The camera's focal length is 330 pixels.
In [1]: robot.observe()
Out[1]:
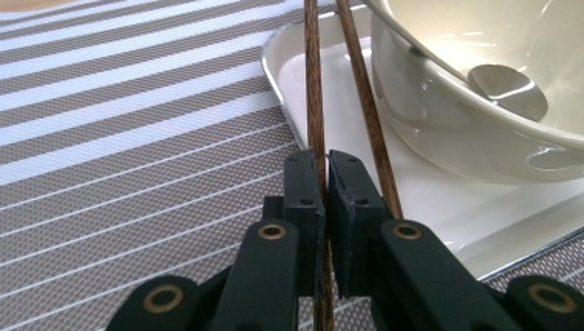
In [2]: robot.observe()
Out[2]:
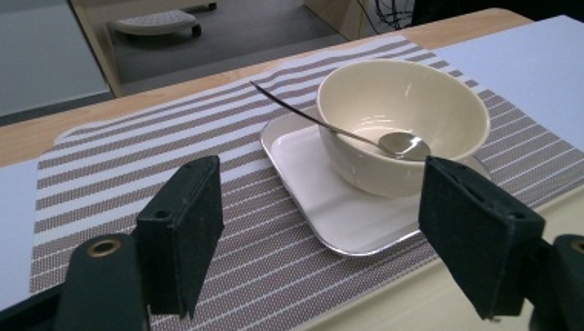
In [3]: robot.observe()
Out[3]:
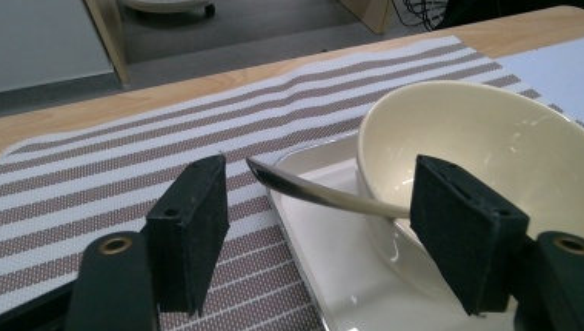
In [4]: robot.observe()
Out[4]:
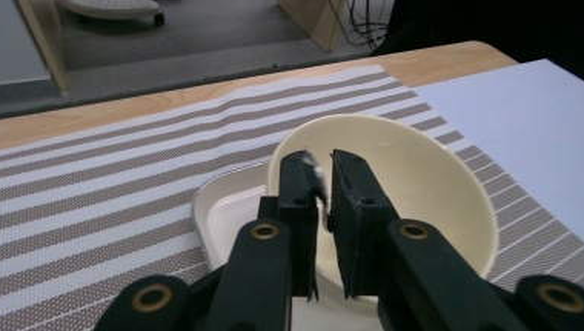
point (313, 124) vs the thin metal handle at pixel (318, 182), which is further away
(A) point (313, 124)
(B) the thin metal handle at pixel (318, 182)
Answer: A
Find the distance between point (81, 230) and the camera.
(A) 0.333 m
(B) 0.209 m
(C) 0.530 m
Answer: B
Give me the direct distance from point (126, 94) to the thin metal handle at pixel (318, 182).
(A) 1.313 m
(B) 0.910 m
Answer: A
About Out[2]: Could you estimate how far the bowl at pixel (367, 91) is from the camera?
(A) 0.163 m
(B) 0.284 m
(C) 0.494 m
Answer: B
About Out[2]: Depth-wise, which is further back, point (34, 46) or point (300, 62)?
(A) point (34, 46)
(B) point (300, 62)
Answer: A
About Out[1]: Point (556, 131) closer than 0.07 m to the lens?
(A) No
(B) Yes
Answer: A
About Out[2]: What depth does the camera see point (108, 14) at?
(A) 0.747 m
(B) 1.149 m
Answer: B
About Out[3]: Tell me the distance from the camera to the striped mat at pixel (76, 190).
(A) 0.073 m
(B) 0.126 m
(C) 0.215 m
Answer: C
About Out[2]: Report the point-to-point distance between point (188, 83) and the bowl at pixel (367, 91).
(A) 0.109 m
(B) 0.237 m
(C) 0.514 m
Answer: B
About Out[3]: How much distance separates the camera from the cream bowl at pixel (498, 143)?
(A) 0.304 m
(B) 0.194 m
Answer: B
